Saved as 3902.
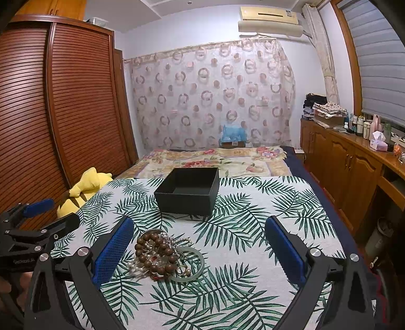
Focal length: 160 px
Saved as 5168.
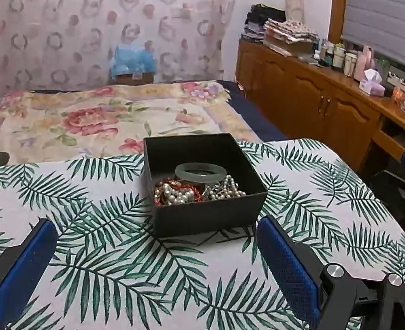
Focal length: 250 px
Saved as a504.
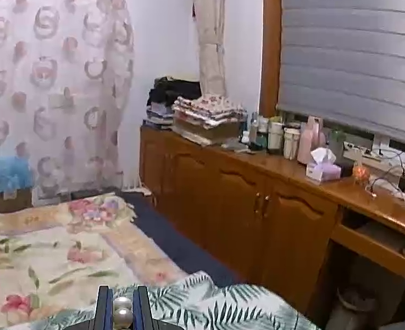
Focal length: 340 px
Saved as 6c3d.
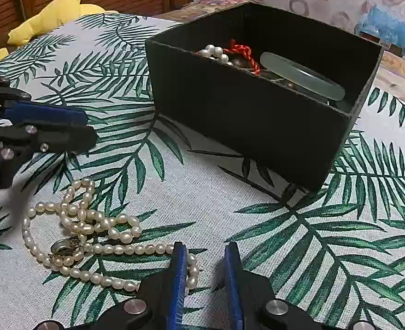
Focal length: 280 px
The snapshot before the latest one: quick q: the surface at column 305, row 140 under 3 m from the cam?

Yes

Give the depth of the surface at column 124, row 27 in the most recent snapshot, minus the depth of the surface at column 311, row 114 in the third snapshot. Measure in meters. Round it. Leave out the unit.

-1.57

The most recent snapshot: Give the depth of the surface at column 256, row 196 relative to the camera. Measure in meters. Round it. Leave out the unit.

0.15

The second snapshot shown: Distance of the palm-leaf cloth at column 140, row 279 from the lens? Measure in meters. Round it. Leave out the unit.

0.23

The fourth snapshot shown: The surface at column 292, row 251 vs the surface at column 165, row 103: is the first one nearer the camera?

Yes

